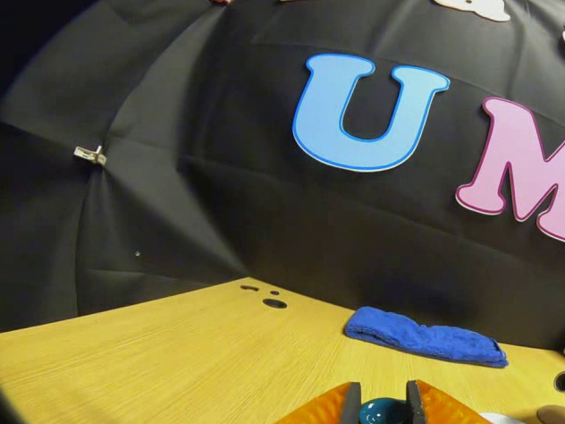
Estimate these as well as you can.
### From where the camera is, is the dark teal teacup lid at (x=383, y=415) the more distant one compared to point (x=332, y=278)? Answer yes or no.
No

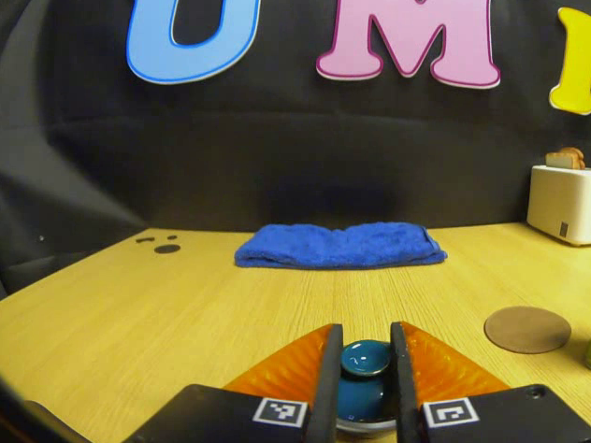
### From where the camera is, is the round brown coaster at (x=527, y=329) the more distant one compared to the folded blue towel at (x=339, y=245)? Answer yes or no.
No

